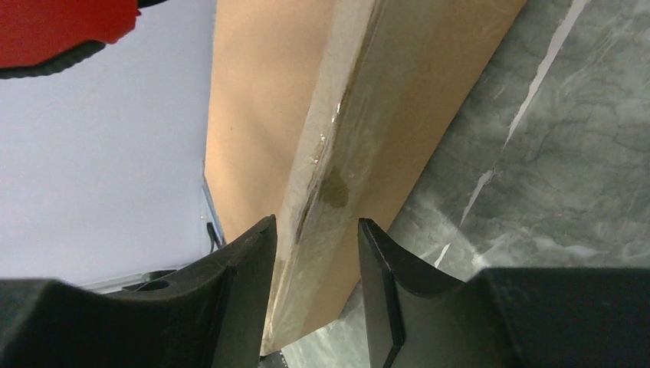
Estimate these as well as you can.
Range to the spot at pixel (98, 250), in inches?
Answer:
26.1 in
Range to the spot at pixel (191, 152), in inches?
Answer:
25.2 in
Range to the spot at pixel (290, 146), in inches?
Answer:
6.1 in
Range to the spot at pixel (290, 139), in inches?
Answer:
6.1 in
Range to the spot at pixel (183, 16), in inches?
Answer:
19.8 in
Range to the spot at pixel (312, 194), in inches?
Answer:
5.3 in
